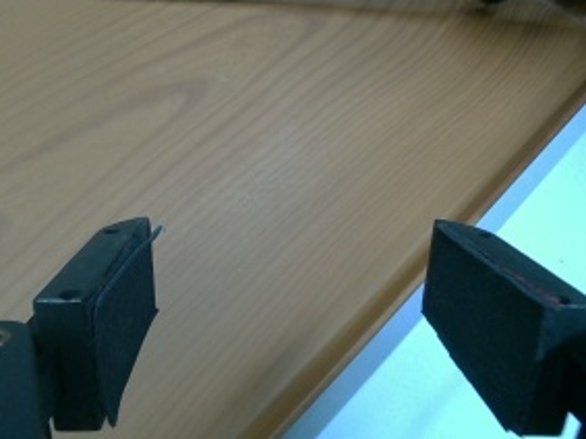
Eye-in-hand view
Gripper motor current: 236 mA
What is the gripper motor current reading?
236 mA
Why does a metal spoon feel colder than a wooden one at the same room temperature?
Metal conducts heat away from your hand faster than wood does.
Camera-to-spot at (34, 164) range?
Estimated at 170 mm.
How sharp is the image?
It is rather soft and a little grainy, with little fine detail.
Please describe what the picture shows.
Two dark gripper jaws are held open over a brown wood-grain surface, with a bright, pale bluish area beyond its edge at the lower right.
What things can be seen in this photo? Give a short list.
Two dark gripper jaws, a wood-grain surface, a pale area
